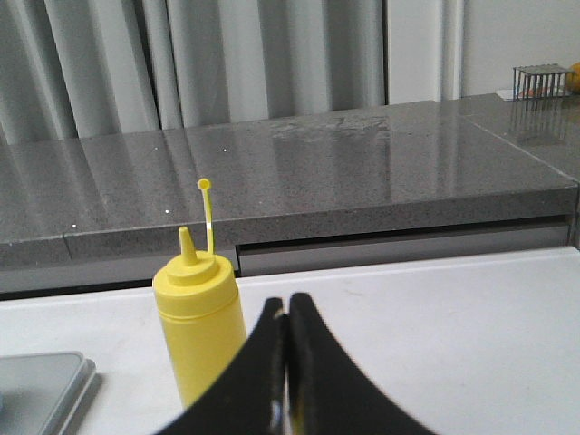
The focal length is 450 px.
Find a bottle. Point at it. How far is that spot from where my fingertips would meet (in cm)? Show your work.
Where the fingertips would meet: at (298, 329), depth ≈ 11.7 cm
Bottle: at (196, 287), depth ≈ 32.5 cm
Ahead = object depth - fingertip depth = 32.5 - 11.7 = 20.8 cm
Right of the fingertips ≈ -6.9 cm
Down from the fingertips ≈ 2.7 cm
Distance = √(ahead² + right² + down²) = √(20.8² + (-6.9)² + 2.7²) = 22.1 cm
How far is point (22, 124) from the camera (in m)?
1.166
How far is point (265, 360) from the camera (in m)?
0.082
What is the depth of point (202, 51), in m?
1.113
